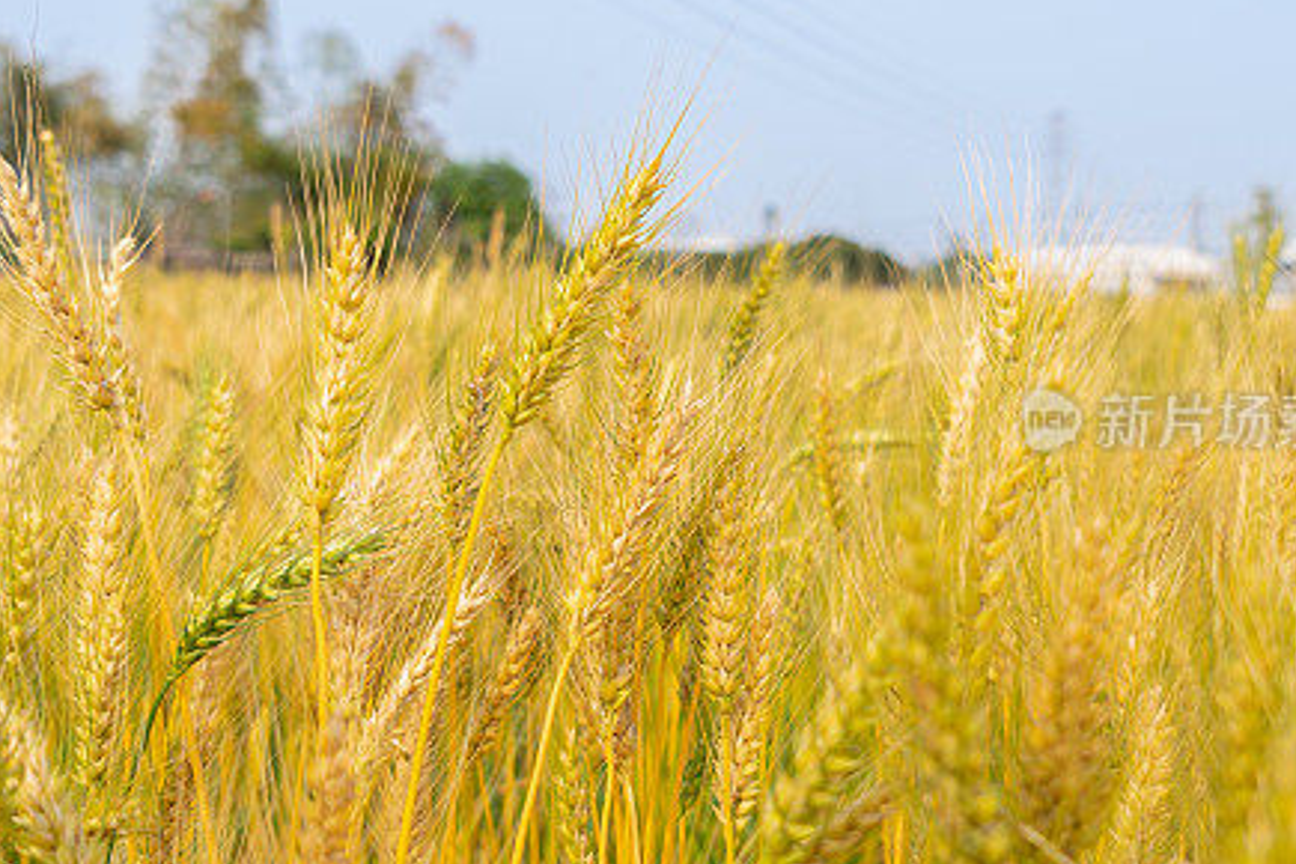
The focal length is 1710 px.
the green wheat ear at pixel (254, 600) length (centimeters):
9.5
the green wheat ear at pixel (254, 600) width (real) (centimeters):
1.2
